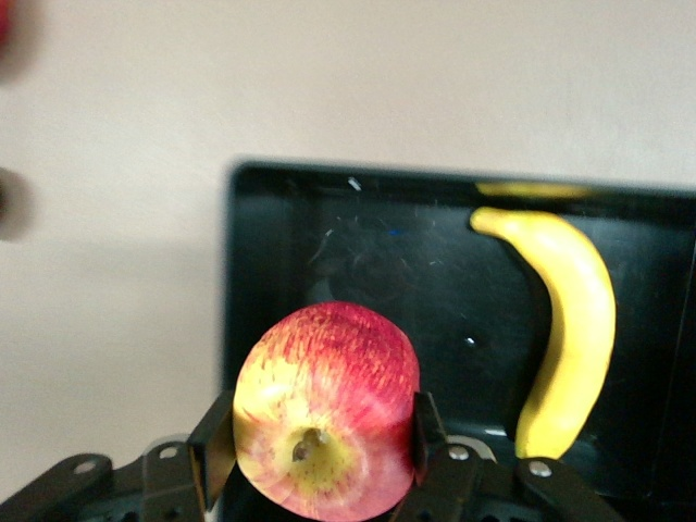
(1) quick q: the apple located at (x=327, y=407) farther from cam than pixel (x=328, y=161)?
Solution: no
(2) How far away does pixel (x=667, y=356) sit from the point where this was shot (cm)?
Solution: Somewhere near 30.6 cm.
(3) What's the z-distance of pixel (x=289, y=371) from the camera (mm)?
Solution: Maybe 131 mm.
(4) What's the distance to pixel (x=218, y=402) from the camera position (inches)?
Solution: Roughly 5.7 in.
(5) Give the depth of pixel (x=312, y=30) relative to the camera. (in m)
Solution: Looks like 0.312 m.
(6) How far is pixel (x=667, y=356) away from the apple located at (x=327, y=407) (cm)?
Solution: They're about 29.9 cm apart.
